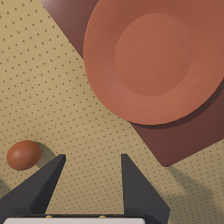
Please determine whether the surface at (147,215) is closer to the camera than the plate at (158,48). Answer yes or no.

Yes.

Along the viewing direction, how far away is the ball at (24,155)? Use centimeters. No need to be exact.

24 centimeters.

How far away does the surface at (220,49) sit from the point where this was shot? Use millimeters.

196 millimeters.

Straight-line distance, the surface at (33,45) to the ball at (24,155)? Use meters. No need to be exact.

0.19 meters.

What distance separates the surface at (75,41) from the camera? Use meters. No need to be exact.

0.21 meters.

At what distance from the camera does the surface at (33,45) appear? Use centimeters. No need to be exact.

22 centimeters.

